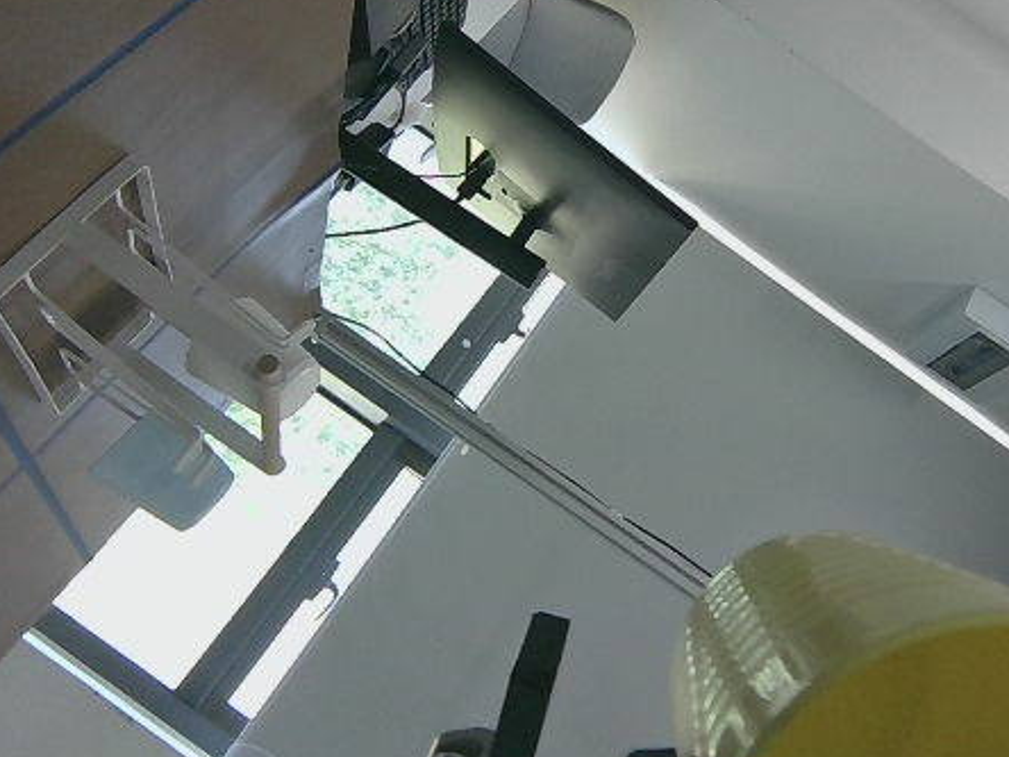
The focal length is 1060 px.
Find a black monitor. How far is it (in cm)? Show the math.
Position in the image: (548, 187)
Opposite edges: (432, 93), (654, 274)
Size in the image = sqrt((654 - 432)^2 + (274 - 93)^2) = 286 px
Actual size: about 31.6 cm
Depth = focal length * actual size / size in the image = 1060 * 31.6 / 286 = 117.1 cm
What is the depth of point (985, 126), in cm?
240.0
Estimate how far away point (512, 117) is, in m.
1.067
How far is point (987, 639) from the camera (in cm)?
19.2
